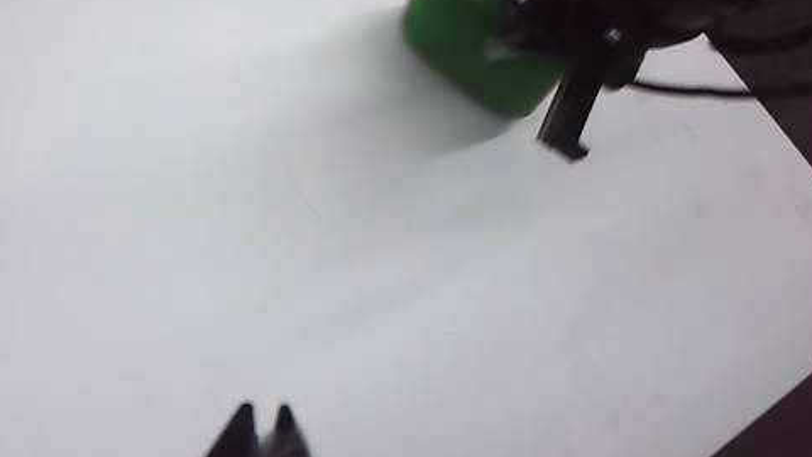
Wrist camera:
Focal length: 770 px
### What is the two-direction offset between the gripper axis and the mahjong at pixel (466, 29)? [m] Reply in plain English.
Aligning the claw with the mahjong at pixel (466, 29) in the gripper frame takes 0.080 metres right and 0.084 metres down.

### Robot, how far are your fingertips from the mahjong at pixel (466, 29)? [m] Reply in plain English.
The separation between the fingertips and the mahjong at pixel (466, 29) measures 0.361 metres.

